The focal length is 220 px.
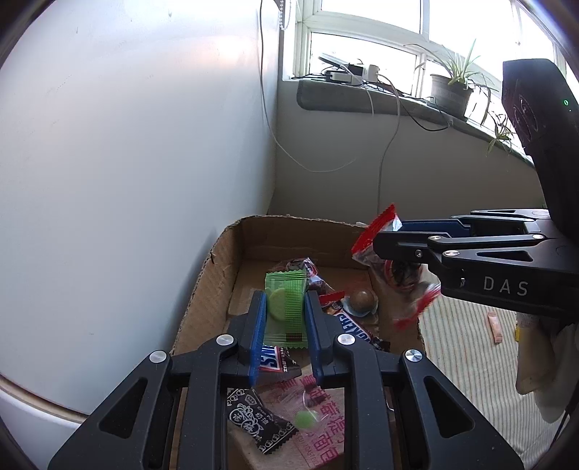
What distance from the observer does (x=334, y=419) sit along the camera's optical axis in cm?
10.9

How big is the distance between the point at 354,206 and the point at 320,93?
0.34m

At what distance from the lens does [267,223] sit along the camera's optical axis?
0.23 metres

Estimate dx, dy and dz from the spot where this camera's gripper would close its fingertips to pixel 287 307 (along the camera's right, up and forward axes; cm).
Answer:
(0.1, -0.1, -1.7)

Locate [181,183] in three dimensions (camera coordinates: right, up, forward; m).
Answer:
(-0.076, 0.042, 0.148)

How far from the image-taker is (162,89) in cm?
9.6

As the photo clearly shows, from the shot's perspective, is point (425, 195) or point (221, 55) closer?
point (221, 55)

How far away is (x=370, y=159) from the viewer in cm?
53.4

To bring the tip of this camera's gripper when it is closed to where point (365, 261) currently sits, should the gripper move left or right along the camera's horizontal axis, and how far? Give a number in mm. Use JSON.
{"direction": "right", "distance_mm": 62}

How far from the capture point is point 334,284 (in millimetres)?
239

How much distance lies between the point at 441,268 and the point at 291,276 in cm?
7.9

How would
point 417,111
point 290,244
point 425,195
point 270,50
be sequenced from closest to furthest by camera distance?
point 290,244 < point 270,50 < point 417,111 < point 425,195

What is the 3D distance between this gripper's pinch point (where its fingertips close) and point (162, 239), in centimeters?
8.9

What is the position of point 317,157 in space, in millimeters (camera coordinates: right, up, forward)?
(87, 220, 560)

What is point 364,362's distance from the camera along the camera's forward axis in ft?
0.20

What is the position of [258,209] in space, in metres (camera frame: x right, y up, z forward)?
(-0.054, 0.063, 0.442)

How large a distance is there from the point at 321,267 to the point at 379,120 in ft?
1.43

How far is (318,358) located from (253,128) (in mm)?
338

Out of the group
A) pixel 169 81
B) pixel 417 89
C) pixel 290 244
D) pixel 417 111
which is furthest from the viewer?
pixel 417 89

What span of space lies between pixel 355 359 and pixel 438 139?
0.64m

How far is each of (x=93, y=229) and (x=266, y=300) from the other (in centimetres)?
9.5

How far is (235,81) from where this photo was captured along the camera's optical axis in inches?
8.03

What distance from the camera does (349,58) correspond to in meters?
0.91

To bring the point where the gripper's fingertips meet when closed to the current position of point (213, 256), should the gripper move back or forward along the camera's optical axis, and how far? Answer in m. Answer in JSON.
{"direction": "forward", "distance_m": 0.057}

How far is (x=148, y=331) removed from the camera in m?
0.12

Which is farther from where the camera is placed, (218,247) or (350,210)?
(350,210)

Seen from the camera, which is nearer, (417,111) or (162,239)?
(162,239)
